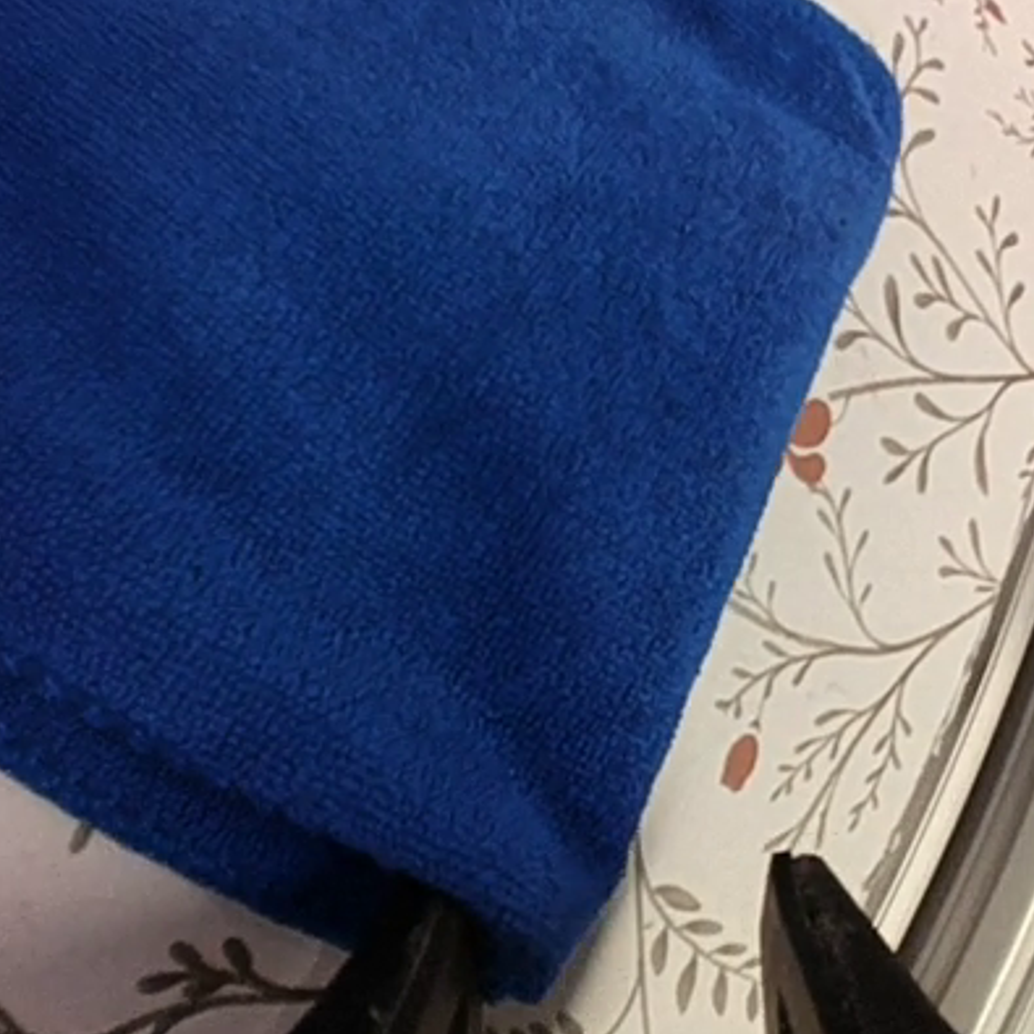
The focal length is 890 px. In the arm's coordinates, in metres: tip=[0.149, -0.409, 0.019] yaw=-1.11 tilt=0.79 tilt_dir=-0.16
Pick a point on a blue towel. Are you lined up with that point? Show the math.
Blue towel: at (333, 231)
Spot straight below the gripper: (595, 879)
Offset right in the image: about -0.035 m
Offset up in the image: about 0.074 m
Image right, in the arm's axes = (cos(yaw), sin(yaw)) = (cos(-1.11), sin(-1.11)) = (0.445, -0.896)
Image up, in the arm's axes = (-sin(yaw), cos(yaw)) = (0.896, 0.445)
Move = offset right * image right + offset up * image up = -0.035 * (0.445, -0.896) + 0.074 * (0.896, 0.445) = (0.051, 0.064) m
New position = tip + move = (0.149, -0.409) + (0.051, 0.064) = (0.200, -0.345) m
Length of the move = sqrt(0.051^2 + 0.064^2) = 0.082 m
Lined up (within 0.02 m)? 0.082 >= 0.02, so no
